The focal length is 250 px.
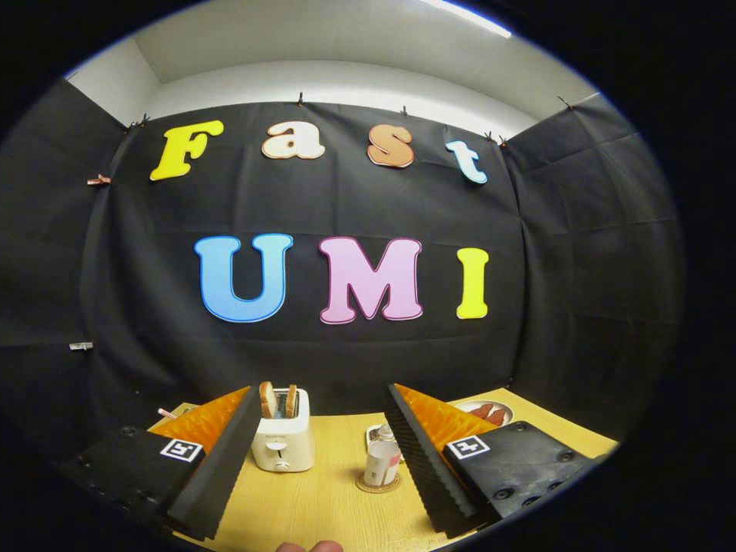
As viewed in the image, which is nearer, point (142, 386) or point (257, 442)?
point (257, 442)

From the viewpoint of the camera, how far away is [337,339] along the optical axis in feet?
2.396

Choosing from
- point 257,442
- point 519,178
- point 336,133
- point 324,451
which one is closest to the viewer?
point 257,442

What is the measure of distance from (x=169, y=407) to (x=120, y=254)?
63.8 centimetres

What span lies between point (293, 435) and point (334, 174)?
0.853 metres

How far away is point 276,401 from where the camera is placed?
0.447 meters

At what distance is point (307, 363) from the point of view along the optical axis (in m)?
0.695

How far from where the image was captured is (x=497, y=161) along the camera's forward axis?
43.31 inches

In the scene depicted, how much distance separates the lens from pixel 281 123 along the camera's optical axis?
76.8 centimetres

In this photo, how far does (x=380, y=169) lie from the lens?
855mm

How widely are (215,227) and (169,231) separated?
16.7cm

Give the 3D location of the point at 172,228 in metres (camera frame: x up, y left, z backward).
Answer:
(0.184, 0.609, -0.610)

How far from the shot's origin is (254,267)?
682mm

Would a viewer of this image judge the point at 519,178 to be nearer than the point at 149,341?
No

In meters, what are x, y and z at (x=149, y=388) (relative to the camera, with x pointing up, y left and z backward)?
(-0.440, 0.723, -0.520)

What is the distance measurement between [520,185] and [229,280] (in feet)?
4.610

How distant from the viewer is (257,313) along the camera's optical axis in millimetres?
667

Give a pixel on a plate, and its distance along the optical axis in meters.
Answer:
(470, 406), 0.626 meters

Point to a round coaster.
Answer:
[378,484]

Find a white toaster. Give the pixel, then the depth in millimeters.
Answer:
[283, 443], 326 millimeters
